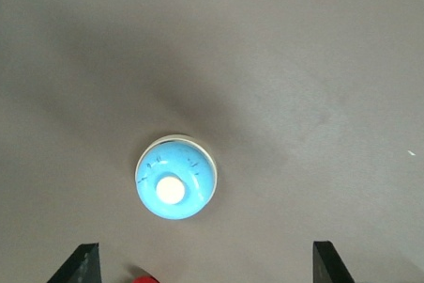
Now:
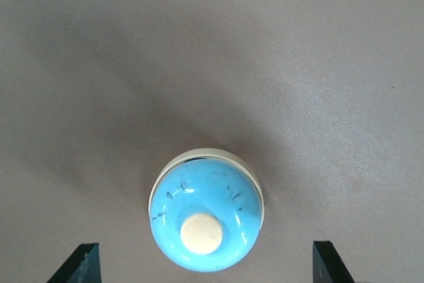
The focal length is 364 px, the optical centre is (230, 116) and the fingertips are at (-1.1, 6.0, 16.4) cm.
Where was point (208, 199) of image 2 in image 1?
[175, 167]
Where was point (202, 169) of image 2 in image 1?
[171, 148]
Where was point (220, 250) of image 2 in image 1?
[185, 203]
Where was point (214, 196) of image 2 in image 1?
[179, 166]
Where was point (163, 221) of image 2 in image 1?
[145, 183]
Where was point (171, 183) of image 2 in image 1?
[150, 158]
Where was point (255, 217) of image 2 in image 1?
[208, 180]
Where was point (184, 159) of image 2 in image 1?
[160, 141]
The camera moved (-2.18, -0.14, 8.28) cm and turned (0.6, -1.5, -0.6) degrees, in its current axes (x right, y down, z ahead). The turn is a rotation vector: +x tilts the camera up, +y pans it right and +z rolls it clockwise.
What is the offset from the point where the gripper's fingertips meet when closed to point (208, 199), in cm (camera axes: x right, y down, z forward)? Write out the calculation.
Match in image 1: (175, 167)
Lens distortion: small
Without the rotation = (175, 167) rotated by (-0.6, 1.5, 0.6) degrees = (184, 170)
Shift in y = 170 - 199 = -29 px
Pixels from centre = 170 - 116 = 54 px
Depth = (focal length * move down - pixels from centre * move ahead) / shift = (364 * (-0.14) - 54 * 8.28) / (-29) = (-50.96 - 447.12) / (-29) = -498.08 / (-29) = 17.2 cm
Right of the camera = (x - centre x) * depth / focal length = (208 - 230) * 17.2 / 364 = -1.0 cm
Down from the camera = (y - centre y) * depth / focal length = (199 - 116) * 17.2 / 364 = 3.9 cm
From the fingertips = (right, down, depth) - fingertips = (-1.0, 3.9, 17.2) - (-1.1, 6.0, 16.4) = (0.1, -2.1, 0.8) cm
Would closing now pinch that exact spot? no
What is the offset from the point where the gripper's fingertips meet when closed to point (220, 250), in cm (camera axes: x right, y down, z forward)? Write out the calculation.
Match in image 1: (185, 203)
Lens distortion: small
Without the rotation = (185, 203) rotated by (-0.6, 1.5, 0.6) degrees = (194, 206)
Shift in y = 206 - 250 = -44 px
Pixels from centre = 206 - 116 = 90 px
Depth = (focal length * move down - pixels from centre * move ahead) / shift = (364 * (-0.14) - 90 * 8.28) / (-44) = (-50.96 - 745.2) / (-44) = -796.16 / (-44) = 18.1 cm
Right of the camera = (x - centre x) * depth / focal length = (220 - 230) * 18.1 / 364 = -0.5 cm
Down from the camera = (y - centre y) * depth / focal length = (250 - 116) * 18.1 / 364 = 6.7 cm
From the fingertips = (right, down, depth) - fingertips = (-0.5, 6.7, 18.1) - (-1.1, 6.0, 16.4) = (0.6, 0.7, 1.7) cm
Would closing now pinch that exact spot? no
